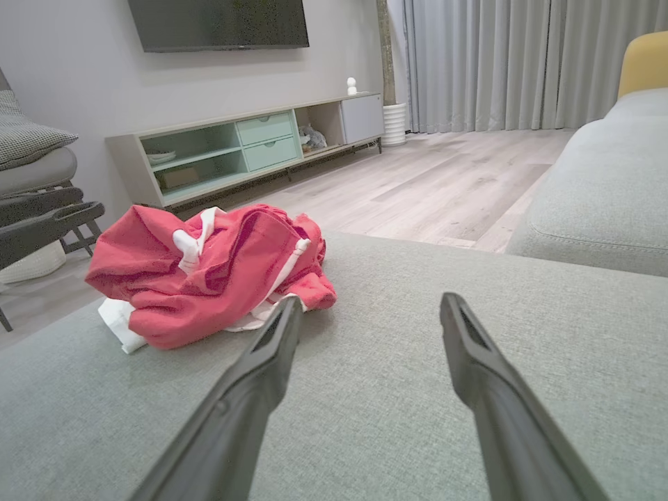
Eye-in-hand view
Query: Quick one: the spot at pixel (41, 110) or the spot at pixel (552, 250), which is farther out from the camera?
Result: The spot at pixel (41, 110)
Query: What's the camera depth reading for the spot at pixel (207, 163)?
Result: Around 2.28 m
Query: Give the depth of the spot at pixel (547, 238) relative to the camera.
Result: Around 0.49 m
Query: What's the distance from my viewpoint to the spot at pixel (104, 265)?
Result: Around 0.31 m
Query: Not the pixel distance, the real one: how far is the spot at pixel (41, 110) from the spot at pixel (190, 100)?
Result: Around 0.75 m
